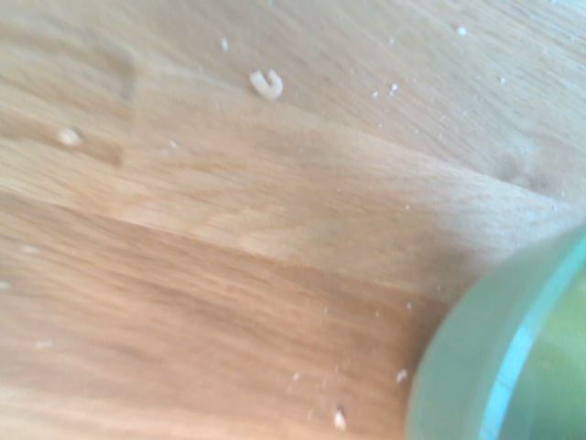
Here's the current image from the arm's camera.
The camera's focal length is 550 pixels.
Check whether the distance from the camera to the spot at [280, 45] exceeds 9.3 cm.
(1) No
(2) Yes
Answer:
(2)
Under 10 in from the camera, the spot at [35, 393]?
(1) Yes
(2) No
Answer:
(1)
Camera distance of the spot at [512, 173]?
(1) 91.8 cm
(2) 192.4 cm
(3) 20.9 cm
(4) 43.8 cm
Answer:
(3)
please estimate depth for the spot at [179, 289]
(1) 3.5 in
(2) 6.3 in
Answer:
(2)
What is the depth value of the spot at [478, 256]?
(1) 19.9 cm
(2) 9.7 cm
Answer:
(1)
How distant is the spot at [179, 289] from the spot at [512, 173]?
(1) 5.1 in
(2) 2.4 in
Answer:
(1)
